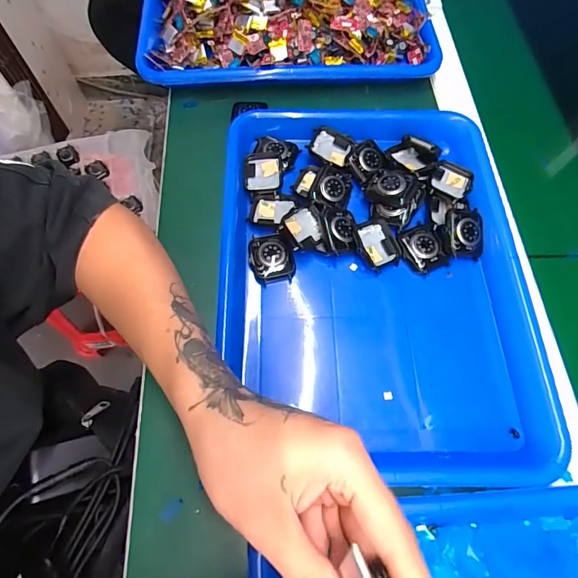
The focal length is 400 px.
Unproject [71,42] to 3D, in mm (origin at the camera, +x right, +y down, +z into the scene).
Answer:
(-699, -796, 1201)

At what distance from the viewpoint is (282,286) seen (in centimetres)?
35.2

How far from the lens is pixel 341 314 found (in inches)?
13.66

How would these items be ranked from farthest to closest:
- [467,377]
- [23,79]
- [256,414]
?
[23,79] > [467,377] > [256,414]

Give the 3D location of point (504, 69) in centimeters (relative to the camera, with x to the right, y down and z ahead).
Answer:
(37.2, -37.9, 67.9)

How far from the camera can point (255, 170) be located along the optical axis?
1.275 feet

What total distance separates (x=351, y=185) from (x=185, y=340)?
22.5cm

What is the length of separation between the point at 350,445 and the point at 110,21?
0.871 meters

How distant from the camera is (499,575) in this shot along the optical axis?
0.929 ft

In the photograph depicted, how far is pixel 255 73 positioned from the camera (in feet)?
1.329

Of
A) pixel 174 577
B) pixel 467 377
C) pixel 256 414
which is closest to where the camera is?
pixel 256 414

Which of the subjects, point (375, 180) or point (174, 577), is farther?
point (375, 180)

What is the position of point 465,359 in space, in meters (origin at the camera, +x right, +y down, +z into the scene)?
(0.147, 0.057, 0.345)

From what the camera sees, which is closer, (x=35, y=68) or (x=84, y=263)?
(x=84, y=263)

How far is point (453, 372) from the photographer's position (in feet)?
1.118

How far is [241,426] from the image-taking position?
0.207 meters

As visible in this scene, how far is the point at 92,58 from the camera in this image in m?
1.227

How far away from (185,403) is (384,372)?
17.3 centimetres

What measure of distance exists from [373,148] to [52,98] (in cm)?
117.3

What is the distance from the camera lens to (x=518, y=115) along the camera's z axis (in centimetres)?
75.1

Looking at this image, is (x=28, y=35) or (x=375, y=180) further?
(x=28, y=35)

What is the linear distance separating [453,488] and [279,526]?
147mm

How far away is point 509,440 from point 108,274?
0.327 meters
